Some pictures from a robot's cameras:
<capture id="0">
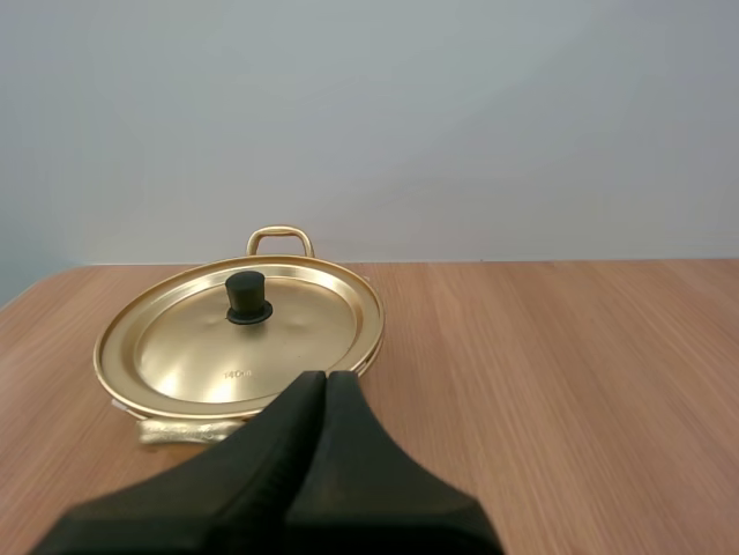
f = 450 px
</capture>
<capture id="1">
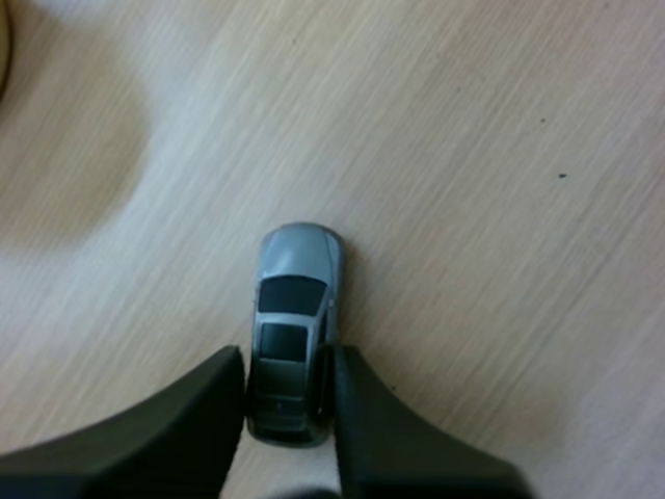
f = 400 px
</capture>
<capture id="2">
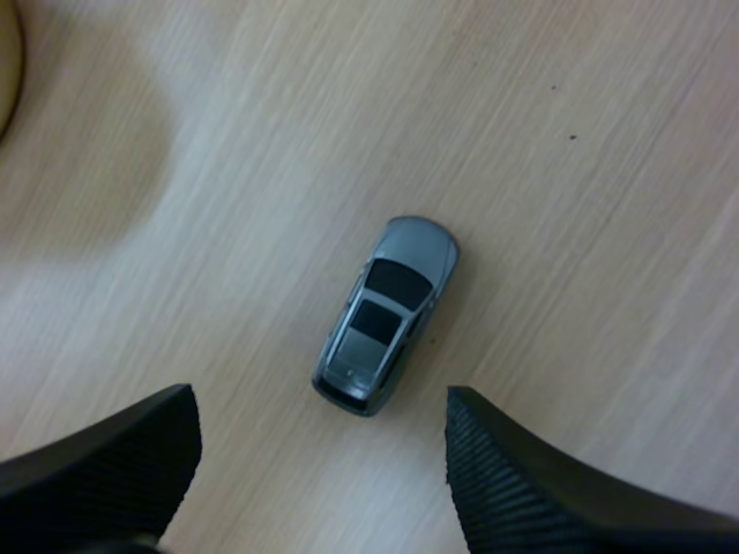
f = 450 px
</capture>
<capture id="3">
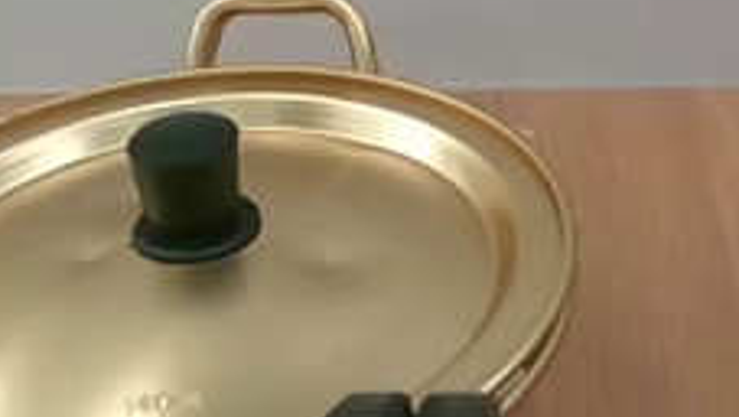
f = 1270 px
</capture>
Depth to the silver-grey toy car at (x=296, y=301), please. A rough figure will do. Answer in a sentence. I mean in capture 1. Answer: I'd say 11 cm.
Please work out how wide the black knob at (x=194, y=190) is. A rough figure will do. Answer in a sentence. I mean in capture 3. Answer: That'd be about 2 cm.
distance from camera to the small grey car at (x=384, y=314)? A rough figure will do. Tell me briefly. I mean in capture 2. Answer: Looks like 13 cm.
